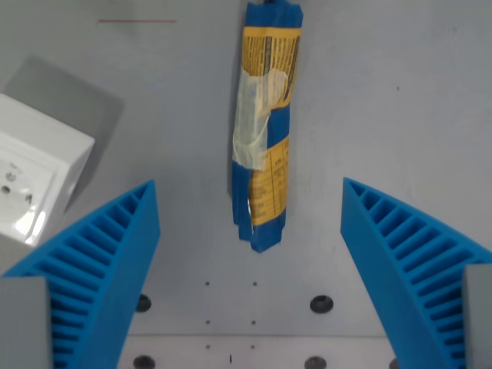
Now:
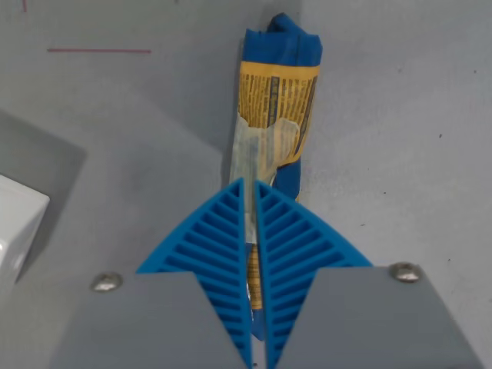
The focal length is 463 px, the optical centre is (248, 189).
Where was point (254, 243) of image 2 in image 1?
[254, 168]
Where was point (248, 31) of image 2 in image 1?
[249, 3]
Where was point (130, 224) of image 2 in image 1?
[157, 161]
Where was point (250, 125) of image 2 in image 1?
[250, 75]
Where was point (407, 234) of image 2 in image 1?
[375, 169]
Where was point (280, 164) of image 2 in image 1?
[274, 107]
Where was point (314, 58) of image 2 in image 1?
[297, 22]
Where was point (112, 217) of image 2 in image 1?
[143, 155]
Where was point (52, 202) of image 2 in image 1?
[97, 143]
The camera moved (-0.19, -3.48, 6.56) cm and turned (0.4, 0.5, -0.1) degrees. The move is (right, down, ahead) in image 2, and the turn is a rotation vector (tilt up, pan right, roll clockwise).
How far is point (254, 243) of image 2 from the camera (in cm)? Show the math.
In image 1: (254, 168)
Lens distortion: small
With the camera's turn undone = (254, 168) rotated by (-0.4, -0.5, 0.1) degrees = (250, 171)
Disparity in y = 171 - 243 = -72 px
Pixels from centre = 171 - 189 = -18 px
Depth = (focal length × move down - pixels from centre × move ahead) / disparity = (463 × (-3.48) - (-18) × 6.56) / (-72) = (-1611.24 - (-118.08)) / (-72) = -1493.16 / (-72) = 20.7 cm
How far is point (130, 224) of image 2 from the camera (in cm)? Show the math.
In image 1: (157, 161)
Lens distortion: small
With the camera's turn undone = (157, 161) rotated by (-0.4, -0.5, 0.1) degrees = (153, 164)
Disparity in y = 164 - 224 = -60 px
Pixels from centre = 164 - 189 = -25 px
Depth = (focal length × move down - pixels from centre × move ahead) / disparity = (463 × (-3.48) - (-25) × 6.56) / (-60) = (-1611.24 - (-164)) / (-60) = -1447.24 / (-60) = 24.1 cm
